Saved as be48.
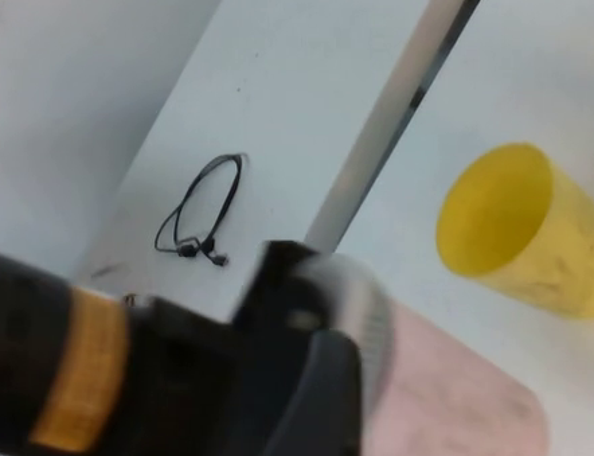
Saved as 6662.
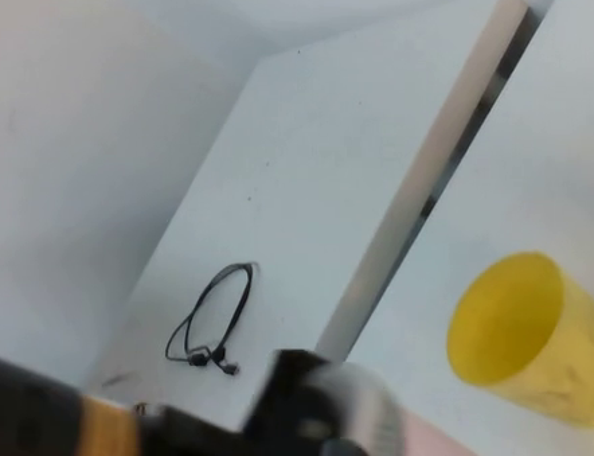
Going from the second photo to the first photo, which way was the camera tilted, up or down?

down

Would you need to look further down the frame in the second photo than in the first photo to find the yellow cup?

yes

